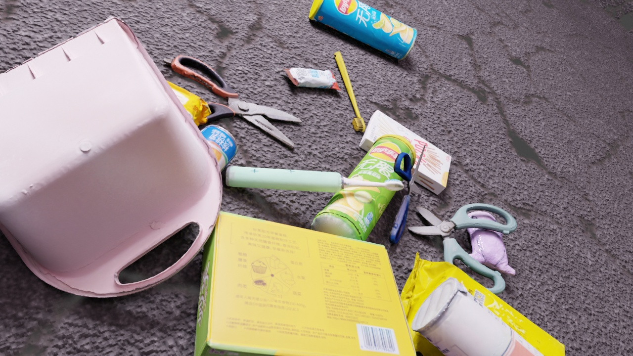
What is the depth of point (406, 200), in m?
0.649
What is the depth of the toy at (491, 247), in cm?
70.6
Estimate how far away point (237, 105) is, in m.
0.649
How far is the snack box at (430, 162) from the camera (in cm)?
76.2
